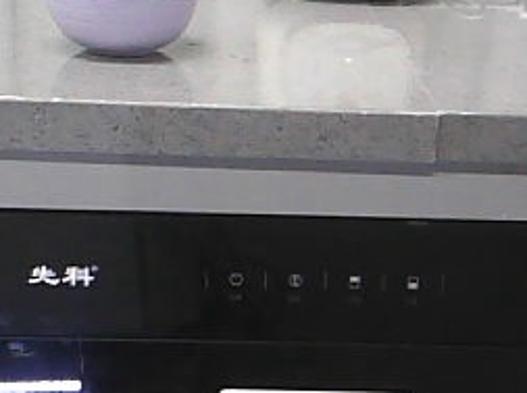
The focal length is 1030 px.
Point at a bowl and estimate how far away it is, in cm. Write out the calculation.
Location: (121, 11)
Endpoints: (49, 10), (191, 17)
Size in the image = sqrt((191 - 49)^2 + (17 - 10)^2) = 142 px
Physical size ≈ 11.6 cm
Depth = focal length * physical size / size in the image = 1030 * 11.6 / 142 = 84.1 cm
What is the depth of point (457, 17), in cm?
114.1
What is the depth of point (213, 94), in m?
0.782
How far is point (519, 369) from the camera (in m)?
0.856
